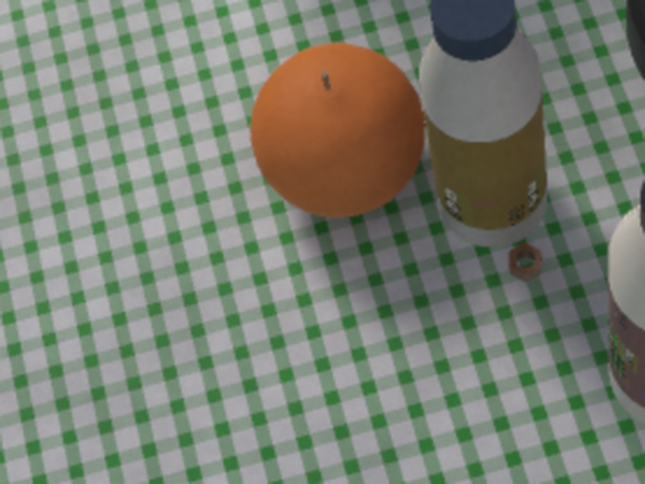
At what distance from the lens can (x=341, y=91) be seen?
774 millimetres

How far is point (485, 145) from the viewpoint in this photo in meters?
0.736

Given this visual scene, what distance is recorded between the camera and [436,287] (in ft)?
2.634

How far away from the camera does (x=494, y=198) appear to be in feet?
2.535
